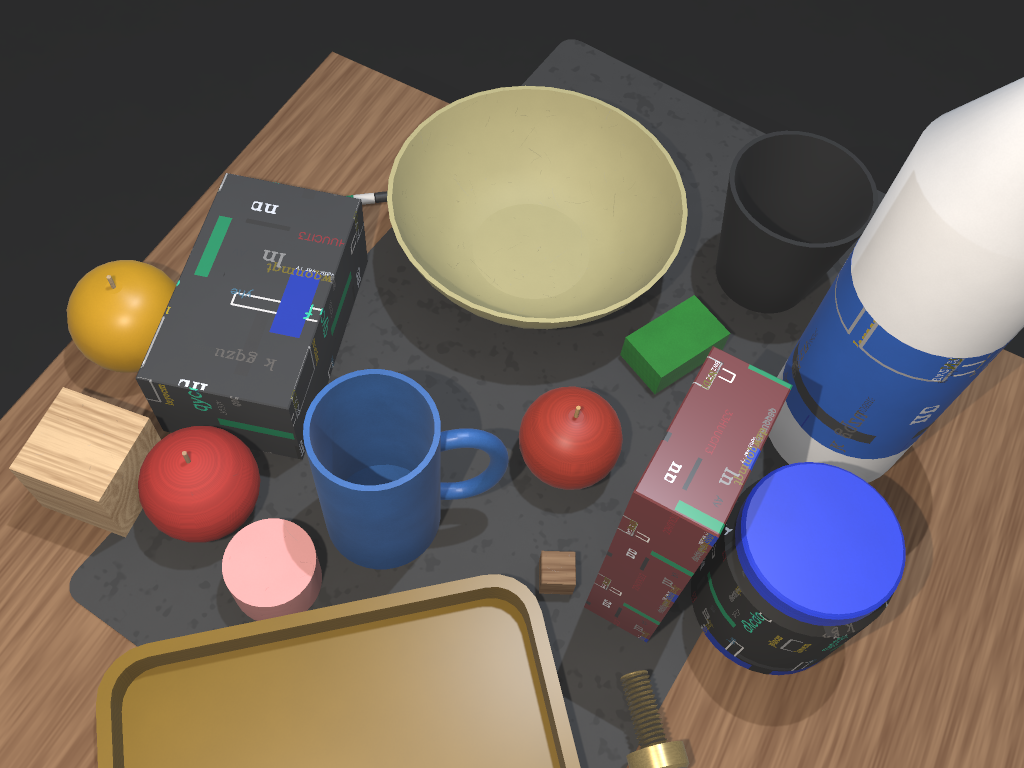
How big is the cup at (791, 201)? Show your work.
Physical size ≈ 11.4 cm
Opposite edges: (718, 281), (842, 147)
Size in pixels = sqrt((842 - 718)^2 + (281 - 147)^2) = 183 px
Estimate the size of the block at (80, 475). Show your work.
Physical size ≈ 6.8 cm
Opposite edges: (66, 514), (107, 403)
Size in pixels = sqrt((107 - 66)^2 + (514 - 403)^2) = 118 px
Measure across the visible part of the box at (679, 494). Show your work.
Physical size ≈ 3.9 cm
Opposite edges: (642, 475), (727, 518)
Size in pixels = sqrt((727 - 642)^2 + (518 - 475)^2) = 95 px
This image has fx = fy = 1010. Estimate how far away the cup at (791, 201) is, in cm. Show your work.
Distance = focal length * physical size / size in pixels = 1010 * 11.4 / 183 = 62.9 cm
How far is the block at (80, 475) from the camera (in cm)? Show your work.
Distance = focal length * physical size / size in pixels = 1010 * 6.8 / 118 = 58.2 cm
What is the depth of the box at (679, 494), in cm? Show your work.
Distance = focal length * physical size / size in pixels = 1010 * 3.9 / 95 = 41.5 cm
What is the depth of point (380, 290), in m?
0.667
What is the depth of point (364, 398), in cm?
52.7
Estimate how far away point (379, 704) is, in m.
0.535
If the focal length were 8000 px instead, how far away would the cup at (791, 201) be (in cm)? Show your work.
Distance = focal length * physical size / size in pixels = 8000 * 11.4 / 183 = 498.4 cm
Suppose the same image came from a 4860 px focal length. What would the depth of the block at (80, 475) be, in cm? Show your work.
Distance = focal length * physical size / size in pixels = 4860 * 6.8 / 118 = 280.1 cm
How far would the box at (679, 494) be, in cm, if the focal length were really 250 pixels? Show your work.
Distance = focal length * physical size / size in pixels = 250 * 3.9 / 95 = 10.3 cm
